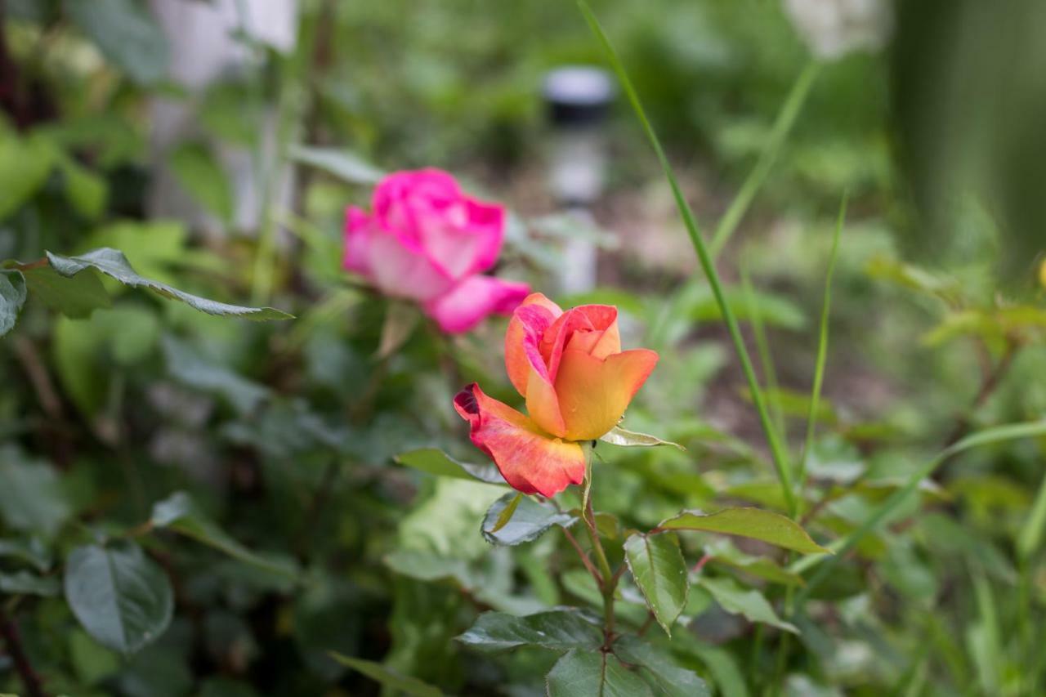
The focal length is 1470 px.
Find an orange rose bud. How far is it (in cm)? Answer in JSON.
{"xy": [555, 394], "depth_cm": 44.6}
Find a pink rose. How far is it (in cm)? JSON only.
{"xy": [432, 248], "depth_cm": 61.3}
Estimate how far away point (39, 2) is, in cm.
81.0
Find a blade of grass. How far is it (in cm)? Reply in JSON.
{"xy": [820, 350], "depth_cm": 54.9}
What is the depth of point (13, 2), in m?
0.797
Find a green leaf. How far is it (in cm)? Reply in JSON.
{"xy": [135, 280], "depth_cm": 45.4}
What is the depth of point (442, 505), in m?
0.614
